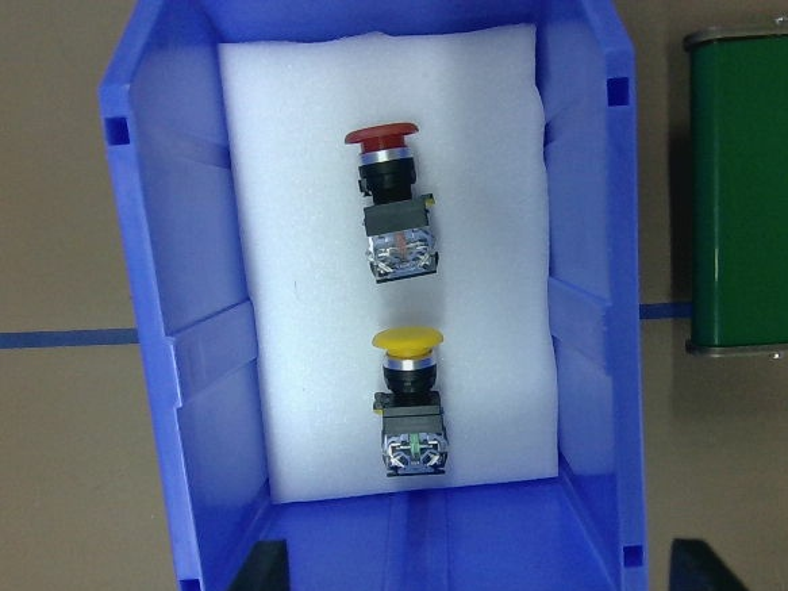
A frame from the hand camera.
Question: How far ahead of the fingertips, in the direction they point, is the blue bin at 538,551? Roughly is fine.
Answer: 14cm

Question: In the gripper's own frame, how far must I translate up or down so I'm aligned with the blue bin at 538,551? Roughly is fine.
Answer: 7cm down

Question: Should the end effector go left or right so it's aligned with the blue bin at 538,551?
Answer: Right

